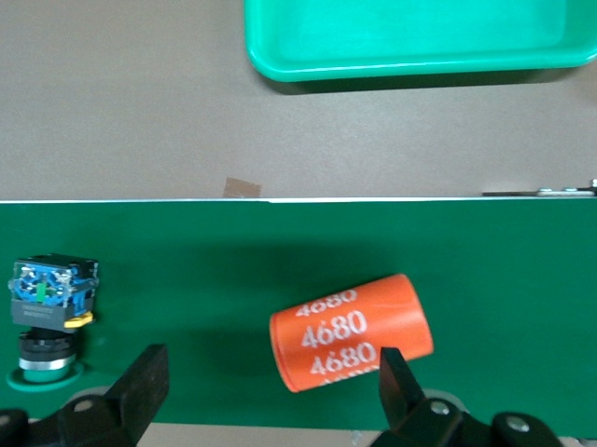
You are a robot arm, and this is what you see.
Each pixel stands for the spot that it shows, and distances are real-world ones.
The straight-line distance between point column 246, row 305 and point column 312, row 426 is 3.5 in.
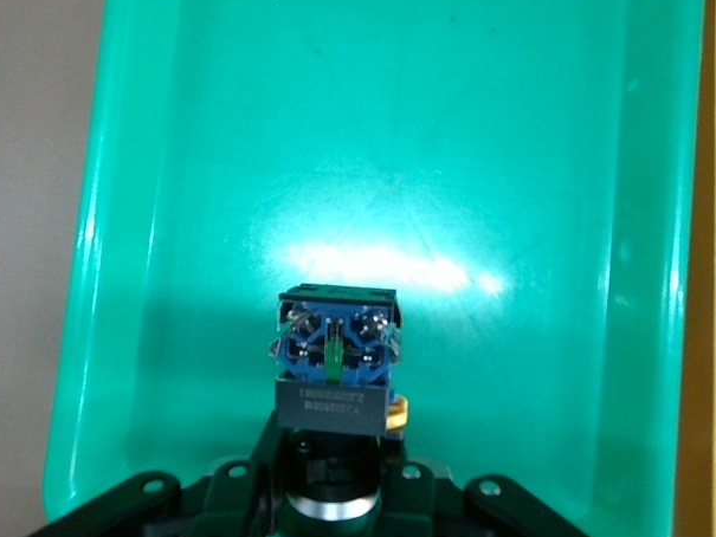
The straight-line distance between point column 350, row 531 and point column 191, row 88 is 7.7 in.
